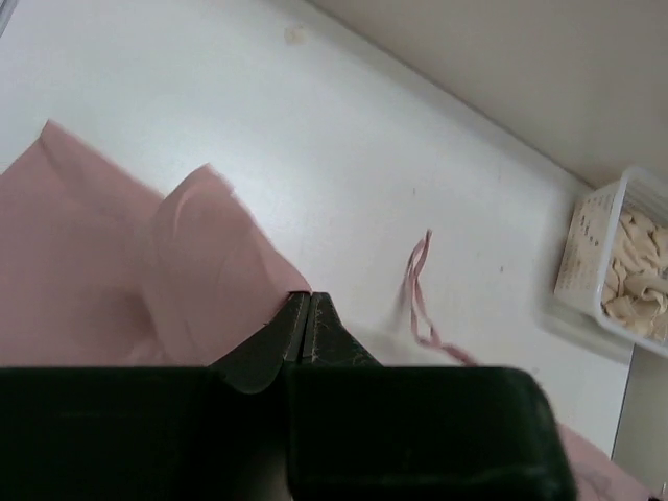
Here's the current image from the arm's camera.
[request] Find the distance between point (159, 95) and the camera. In cm, please. Return JSON.
[reply] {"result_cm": 45.5}
[request] Find the distance between point (259, 475) and the camera. In cm, please. Return JSON.
[reply] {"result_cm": 6.1}
[request] Find the distance between point (626, 64) and the camera. In cm, please. Return JSON.
[reply] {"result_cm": 45.7}
[request] Find the distance between point (634, 113) and the camera. In cm, please. Return JSON.
[reply] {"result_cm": 52.8}
[request] Find the distance between point (601, 126) and the camera. In cm, please. Return JSON.
[reply] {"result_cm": 57.6}
